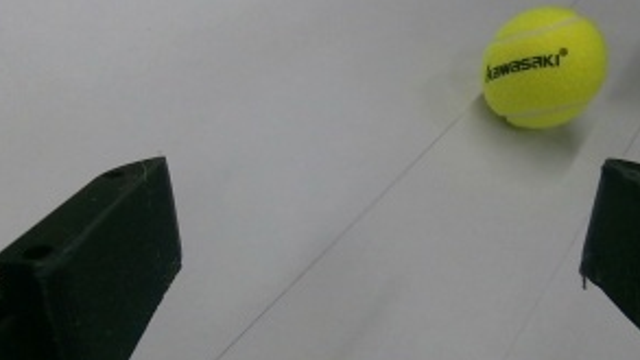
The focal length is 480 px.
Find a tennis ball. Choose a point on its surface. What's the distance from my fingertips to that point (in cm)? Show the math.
Where the fingertips would meet: at (372, 202), depth ≈ 10.8 cm
Tennis ball: at (547, 60), depth ≈ 24.3 cm
Ahead = object depth - fingertip depth = 24.3 - 10.8 = 13.5 cm
Right of the fingertips ≈ 9.6 cm
Down from the fingertips ≈ -8.0 cm
Straight-line distance = √(ahead² + right² + down²) = √(13.5² + 9.6² + (-8.0)²) = 18.4 cm
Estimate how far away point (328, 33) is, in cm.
32.2
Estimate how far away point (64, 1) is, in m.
0.302
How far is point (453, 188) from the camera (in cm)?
25.7
